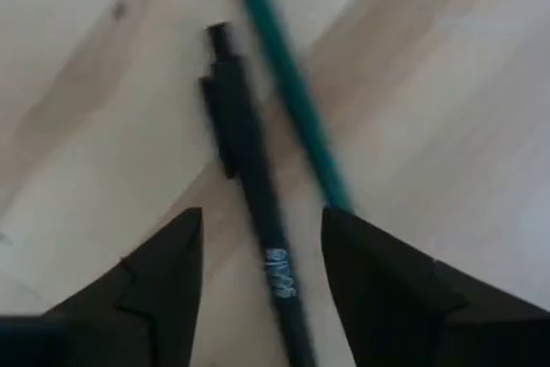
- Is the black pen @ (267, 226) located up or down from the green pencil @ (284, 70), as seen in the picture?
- Down
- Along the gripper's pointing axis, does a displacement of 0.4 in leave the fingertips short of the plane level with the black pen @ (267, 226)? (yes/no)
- Yes
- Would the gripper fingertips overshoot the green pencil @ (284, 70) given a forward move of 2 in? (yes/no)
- Yes
